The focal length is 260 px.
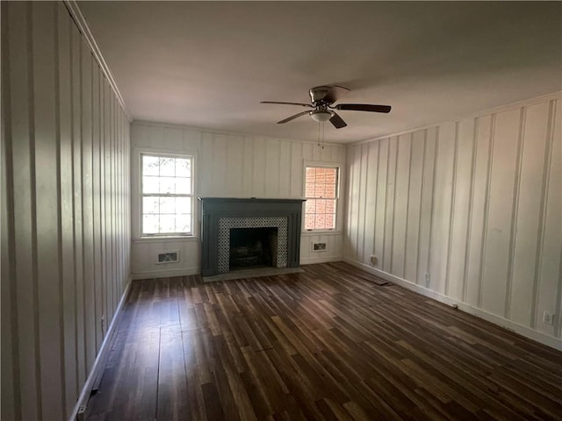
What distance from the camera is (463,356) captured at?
98.0 inches

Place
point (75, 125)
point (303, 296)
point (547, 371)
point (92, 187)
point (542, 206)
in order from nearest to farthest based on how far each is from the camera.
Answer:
point (75, 125) → point (92, 187) → point (547, 371) → point (542, 206) → point (303, 296)

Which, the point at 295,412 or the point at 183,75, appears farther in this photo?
the point at 183,75

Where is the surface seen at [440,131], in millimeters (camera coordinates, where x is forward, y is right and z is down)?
(3811, 2306, -1150)

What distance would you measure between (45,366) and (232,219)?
3535mm

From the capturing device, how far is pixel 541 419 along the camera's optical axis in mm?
1791

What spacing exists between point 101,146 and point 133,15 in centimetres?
107

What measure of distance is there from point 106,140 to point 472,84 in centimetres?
346

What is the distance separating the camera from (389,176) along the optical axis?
4.71m

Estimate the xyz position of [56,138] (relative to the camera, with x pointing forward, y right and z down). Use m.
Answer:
(1.32, -1.12, -0.36)

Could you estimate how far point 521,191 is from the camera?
9.64ft

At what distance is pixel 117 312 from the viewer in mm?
2936

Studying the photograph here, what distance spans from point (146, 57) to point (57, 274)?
5.72 feet

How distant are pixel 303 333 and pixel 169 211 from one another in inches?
120

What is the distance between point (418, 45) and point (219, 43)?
1410 millimetres

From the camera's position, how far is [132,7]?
1550mm

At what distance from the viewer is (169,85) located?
8.77 feet

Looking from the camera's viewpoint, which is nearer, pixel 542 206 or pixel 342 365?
pixel 342 365

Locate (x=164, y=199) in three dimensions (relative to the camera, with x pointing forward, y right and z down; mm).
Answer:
(4500, -1988, -188)

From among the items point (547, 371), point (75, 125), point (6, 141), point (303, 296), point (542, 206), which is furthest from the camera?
point (303, 296)

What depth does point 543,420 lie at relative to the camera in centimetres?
178

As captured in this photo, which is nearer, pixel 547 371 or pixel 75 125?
pixel 75 125

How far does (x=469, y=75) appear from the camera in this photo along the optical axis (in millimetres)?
2316
